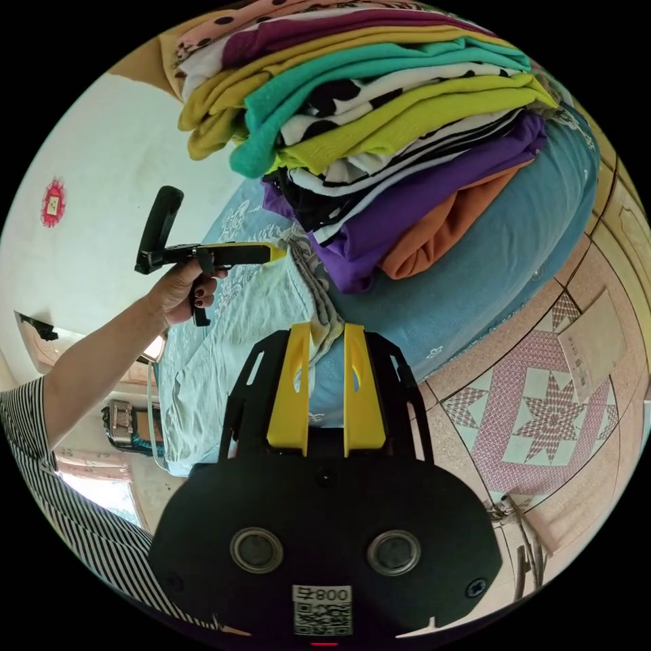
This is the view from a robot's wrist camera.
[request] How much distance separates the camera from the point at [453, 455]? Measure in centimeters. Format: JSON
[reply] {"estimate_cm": 58.8}
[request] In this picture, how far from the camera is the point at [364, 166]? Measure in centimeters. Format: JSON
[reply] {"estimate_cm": 9.4}
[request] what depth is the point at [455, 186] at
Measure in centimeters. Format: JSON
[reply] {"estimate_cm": 10.6}
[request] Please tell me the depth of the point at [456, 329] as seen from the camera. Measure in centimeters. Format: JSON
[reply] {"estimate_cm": 21.4}
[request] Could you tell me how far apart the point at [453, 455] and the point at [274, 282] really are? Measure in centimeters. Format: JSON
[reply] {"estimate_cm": 88.8}
